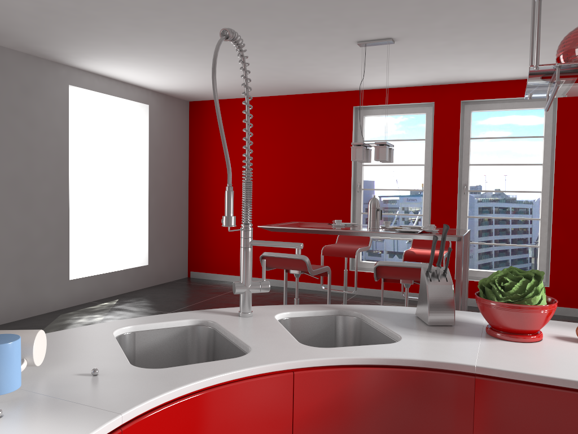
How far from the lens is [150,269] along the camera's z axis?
6.69m

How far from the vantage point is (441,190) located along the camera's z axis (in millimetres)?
5974

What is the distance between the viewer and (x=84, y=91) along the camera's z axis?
569 cm

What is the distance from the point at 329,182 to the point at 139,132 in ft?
8.55

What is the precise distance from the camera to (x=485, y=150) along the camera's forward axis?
5879mm

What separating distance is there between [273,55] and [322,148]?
1981mm

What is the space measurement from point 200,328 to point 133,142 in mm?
5508

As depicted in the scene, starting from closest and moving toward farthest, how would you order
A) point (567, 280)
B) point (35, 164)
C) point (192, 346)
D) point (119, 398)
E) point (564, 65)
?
point (119, 398) < point (564, 65) < point (192, 346) < point (35, 164) < point (567, 280)

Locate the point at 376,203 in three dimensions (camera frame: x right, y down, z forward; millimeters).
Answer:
(751, -118, 4285)

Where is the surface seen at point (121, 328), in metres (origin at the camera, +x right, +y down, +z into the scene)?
(-0.51, 0.34, 1.53)

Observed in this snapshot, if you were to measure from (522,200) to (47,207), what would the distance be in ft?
17.1

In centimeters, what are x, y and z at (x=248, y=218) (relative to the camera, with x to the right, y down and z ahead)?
(-14, 1, 168)

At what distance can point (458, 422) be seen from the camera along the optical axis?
49.8 inches

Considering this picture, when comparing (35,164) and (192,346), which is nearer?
(192,346)

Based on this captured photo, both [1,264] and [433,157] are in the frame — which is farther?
[433,157]

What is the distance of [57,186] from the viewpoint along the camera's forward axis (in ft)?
17.3

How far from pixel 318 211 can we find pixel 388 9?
3377mm

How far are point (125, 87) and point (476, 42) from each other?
4.06 metres

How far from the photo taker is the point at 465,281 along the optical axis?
172 inches

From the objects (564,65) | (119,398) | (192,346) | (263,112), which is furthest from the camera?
(263,112)

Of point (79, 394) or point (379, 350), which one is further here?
point (379, 350)

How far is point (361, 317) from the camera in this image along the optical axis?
176 centimetres

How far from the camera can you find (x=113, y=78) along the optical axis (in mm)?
5904
